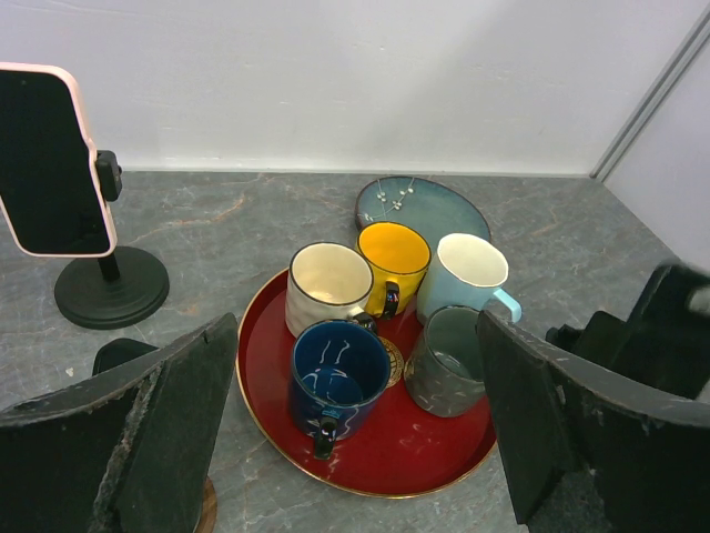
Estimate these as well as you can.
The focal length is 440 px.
[request] After a quarter turn clockwise, is the pale blue mug @ column 482, row 261 below or above the dark blue mug @ column 338, row 360?
[reply] Below
[request] In the camera view, is neither 'the gripper is right of the pale blue mug @ column 482, row 261' nor 'the pale blue mug @ column 482, row 261 is left of the gripper' false?
[reply] No
